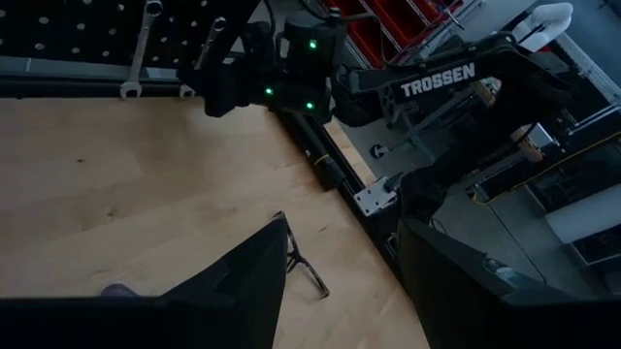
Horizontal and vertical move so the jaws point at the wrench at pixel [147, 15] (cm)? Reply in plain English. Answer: The sideways and vertical offset from the gripper's axis to the wrench at pixel [147, 15] is 20.5 cm left and 11.0 cm up.
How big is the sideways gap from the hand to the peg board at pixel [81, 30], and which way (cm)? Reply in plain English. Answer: The off-center distance of the peg board from the gripper centerline is 26.4 cm left.
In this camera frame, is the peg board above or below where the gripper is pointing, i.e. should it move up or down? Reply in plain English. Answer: Judging by the wrist camera, the tool tip reaches alignment with the peg board by moving up.
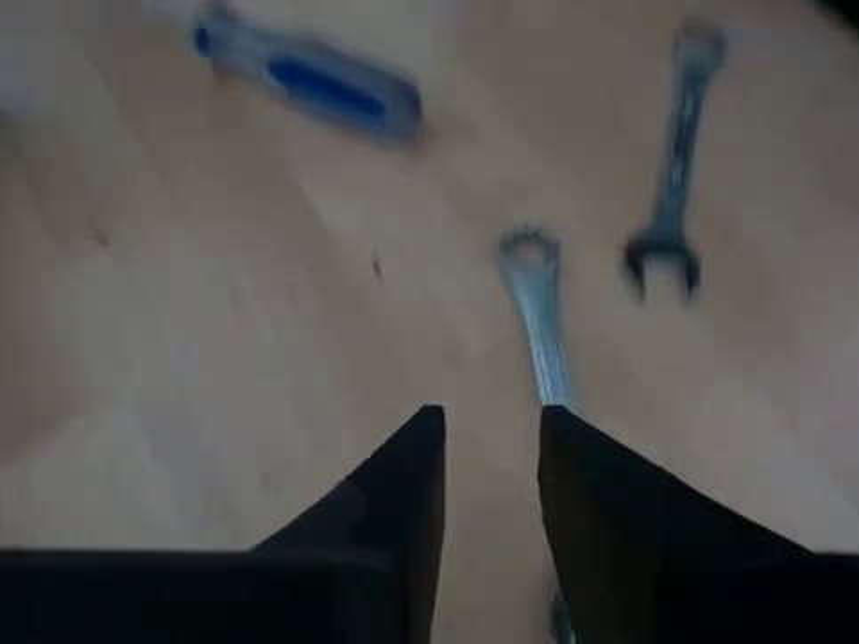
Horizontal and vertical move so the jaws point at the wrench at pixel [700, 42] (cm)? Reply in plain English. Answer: The sideways and vertical offset from the gripper's axis to the wrench at pixel [700, 42] is 10.6 cm right and 8.3 cm up.
